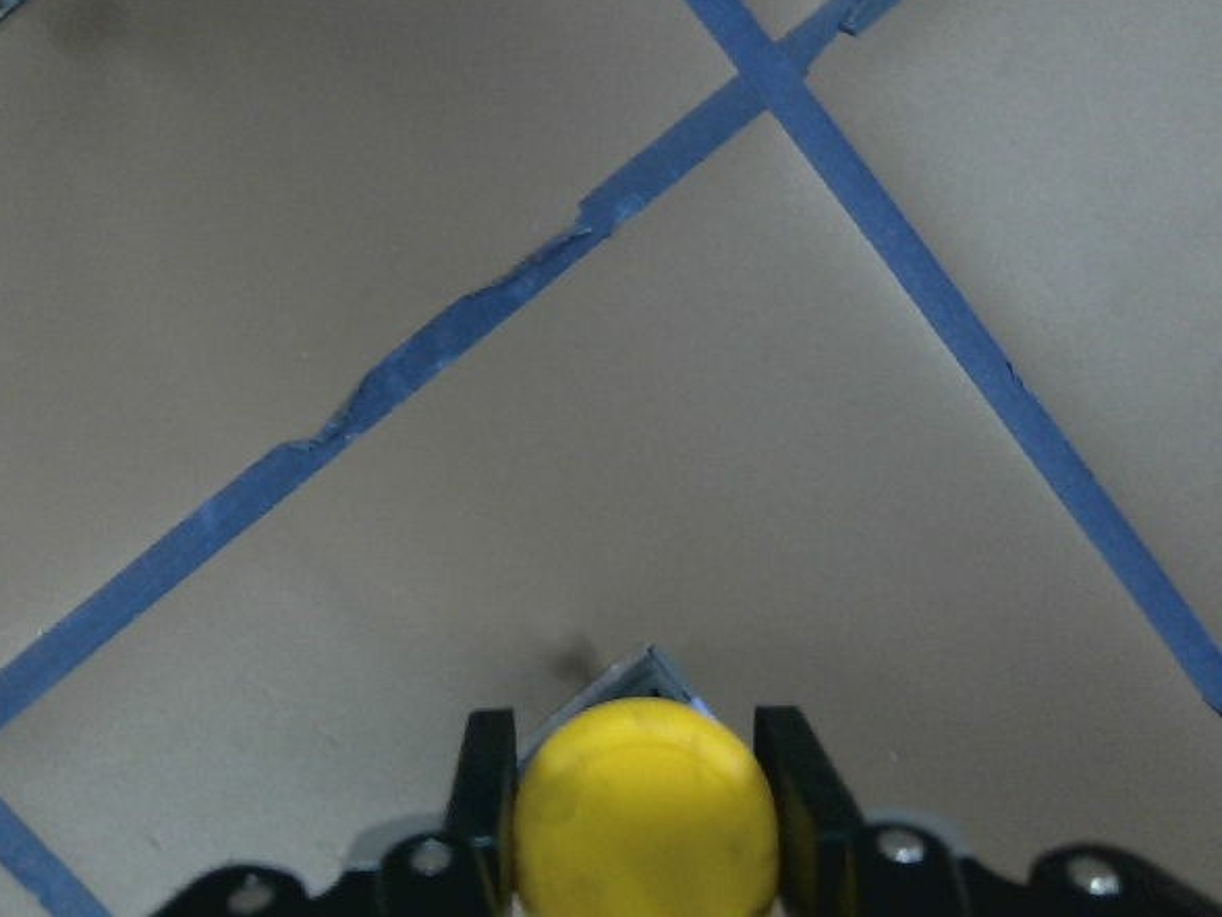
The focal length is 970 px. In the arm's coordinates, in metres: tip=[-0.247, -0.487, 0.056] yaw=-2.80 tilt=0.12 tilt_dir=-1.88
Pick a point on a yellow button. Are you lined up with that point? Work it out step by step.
Yellow button: pixel (642, 835)
Going straight down, the gripper lands at: (633, 766)
Error right in the image ≈ -0.002 m
Error up in the image ≈ 0.001 m
Image right, in the arm's axes = (cos(yaw), sin(yaw)) = (cos(-2.80), sin(-2.80)) = (-0.942, -0.335)
Image up, in the arm's axes = (-sin(yaw), cos(yaw)) = (0.335, -0.942)
Move = error right × image right + error up × image up = -0.002 × (-0.942, -0.335) + 0.001 × (0.335, -0.942) = (0.002, 0.000) m
Goal = tip + move = (-0.247, -0.487) + (0.002, 0.000) = (-0.245, -0.487) m
Distance to move = √(0.002² + 0.000²) = 0.002 m
Lined up (within 0.02 m)? 0.002 < 0.02, so yes
